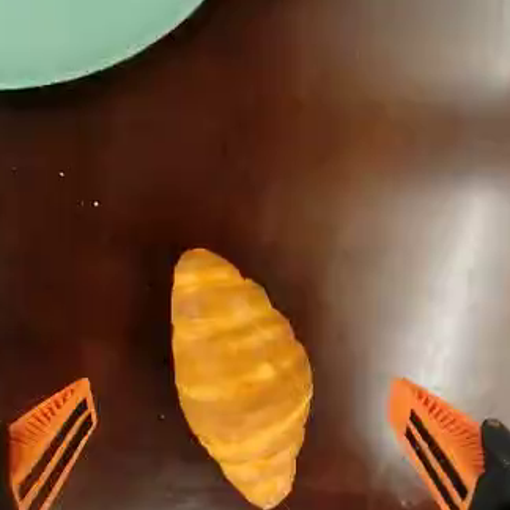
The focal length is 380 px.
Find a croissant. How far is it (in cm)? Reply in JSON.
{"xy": [243, 367], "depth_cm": 17.0}
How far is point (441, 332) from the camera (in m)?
0.234
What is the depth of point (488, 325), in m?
0.238
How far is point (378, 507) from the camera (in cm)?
25.2
